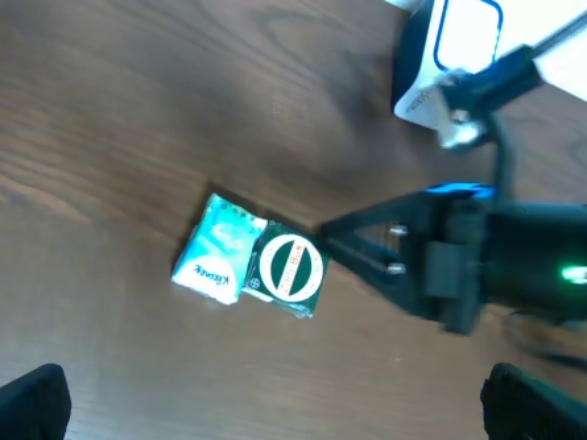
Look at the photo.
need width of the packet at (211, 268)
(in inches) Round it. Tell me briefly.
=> A grasp on the packet at (211, 268) requires a jaw opening of about 2 in.
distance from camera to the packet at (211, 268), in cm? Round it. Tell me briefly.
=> The range from the camera to the packet at (211, 268) is 33 cm.
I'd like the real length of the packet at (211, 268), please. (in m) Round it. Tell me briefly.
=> Based on the photo, the length of the packet at (211, 268) is estimated at 0.07 m.
